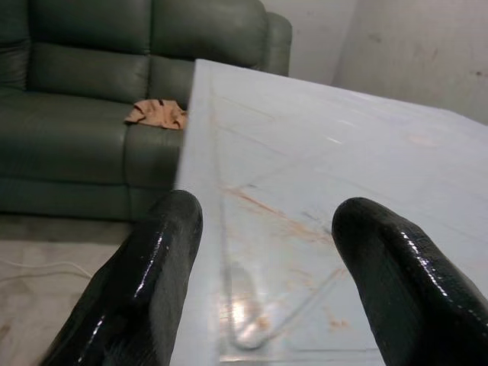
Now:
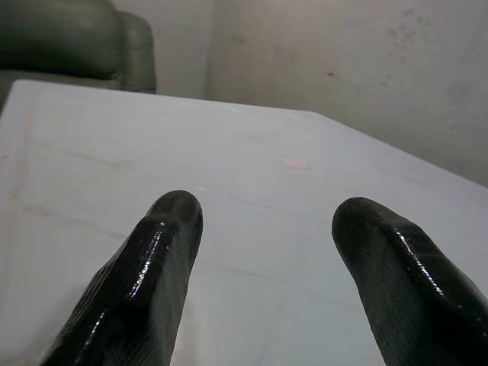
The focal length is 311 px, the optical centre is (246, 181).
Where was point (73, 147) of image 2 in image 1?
[244, 104]
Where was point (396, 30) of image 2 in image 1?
out of view
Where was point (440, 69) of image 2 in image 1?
out of view
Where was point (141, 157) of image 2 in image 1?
[291, 117]
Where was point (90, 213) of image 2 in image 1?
[264, 140]
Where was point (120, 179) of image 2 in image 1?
[279, 127]
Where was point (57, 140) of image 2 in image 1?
[232, 99]
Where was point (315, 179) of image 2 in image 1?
[443, 157]
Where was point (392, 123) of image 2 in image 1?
out of view
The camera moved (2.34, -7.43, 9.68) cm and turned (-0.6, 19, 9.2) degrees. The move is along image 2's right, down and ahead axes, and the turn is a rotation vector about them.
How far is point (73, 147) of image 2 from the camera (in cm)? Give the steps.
Same point in image 1: (244, 104)
Lens distortion: small
Corrected for the turn = (244, 104) rotated by (0.6, -19, -9.2) degrees = (123, 105)
Parallax in x = 123 - 73 = 50 px
Pixels from centre = 123 - 246 = -123 px
Depth = (focal length · move right - pixels from centre · move ahead) / parallax = (311 · 2.34 - (-123) · 9.68) / 50 = (727.74 - (-1190.64)) / 50 = 1918.38 / 50 = 38.4 cm
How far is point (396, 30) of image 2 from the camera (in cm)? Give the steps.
Same point in image 1: out of view, so can't triangulate
Estimated depth ≈ 84.6 cm
